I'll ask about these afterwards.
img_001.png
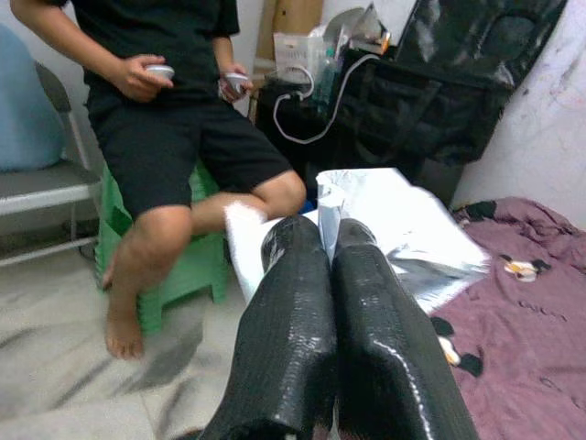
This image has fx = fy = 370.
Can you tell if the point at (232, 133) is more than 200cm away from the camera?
No.

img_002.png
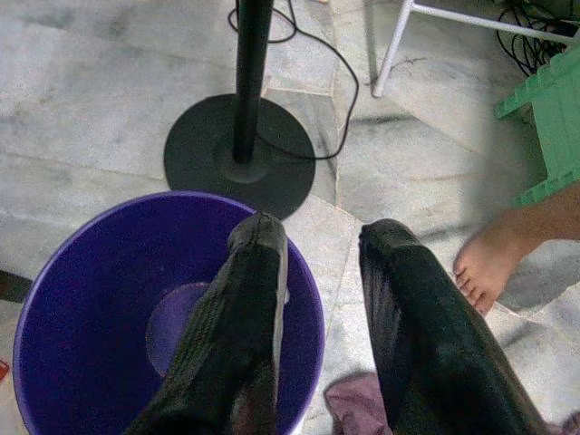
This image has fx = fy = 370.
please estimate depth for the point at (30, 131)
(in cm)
66.4cm.

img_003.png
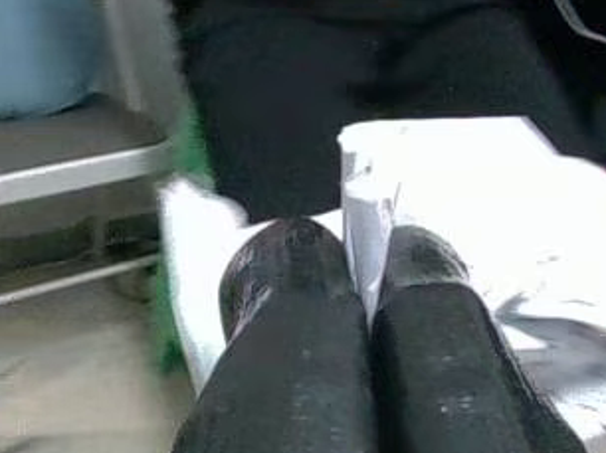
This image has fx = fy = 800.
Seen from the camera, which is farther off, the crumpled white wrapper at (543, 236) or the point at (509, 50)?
The point at (509, 50).

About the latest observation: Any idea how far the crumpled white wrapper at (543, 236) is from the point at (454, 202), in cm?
1.4cm.

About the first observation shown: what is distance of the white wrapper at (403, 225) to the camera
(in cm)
12.3cm.

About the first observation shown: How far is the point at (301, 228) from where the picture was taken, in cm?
8.5cm.

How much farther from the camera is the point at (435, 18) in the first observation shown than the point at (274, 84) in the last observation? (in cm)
37.4cm.

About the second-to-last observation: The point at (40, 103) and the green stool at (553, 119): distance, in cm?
99.7cm.

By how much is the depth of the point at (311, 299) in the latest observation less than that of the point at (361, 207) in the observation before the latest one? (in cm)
65.3cm.

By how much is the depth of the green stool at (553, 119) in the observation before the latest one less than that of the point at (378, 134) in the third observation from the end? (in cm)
28.5cm.

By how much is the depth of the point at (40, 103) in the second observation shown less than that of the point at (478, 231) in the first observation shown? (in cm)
37.0cm.

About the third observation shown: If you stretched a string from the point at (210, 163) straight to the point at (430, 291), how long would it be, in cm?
79.1cm.

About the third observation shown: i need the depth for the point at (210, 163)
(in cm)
85.8cm.

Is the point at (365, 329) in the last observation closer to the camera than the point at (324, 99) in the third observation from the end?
Yes.

